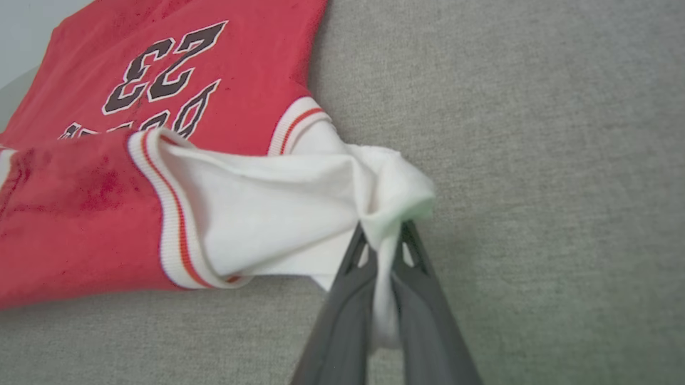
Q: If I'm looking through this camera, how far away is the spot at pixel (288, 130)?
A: 0.168 m
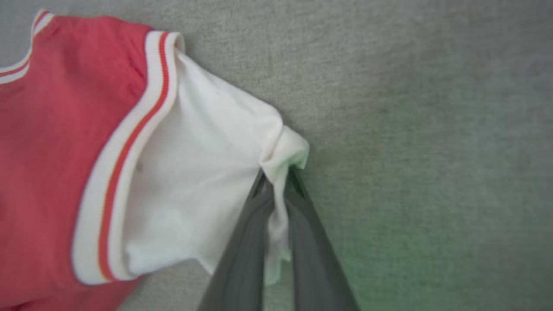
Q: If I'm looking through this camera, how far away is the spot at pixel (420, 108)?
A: 0.079 m
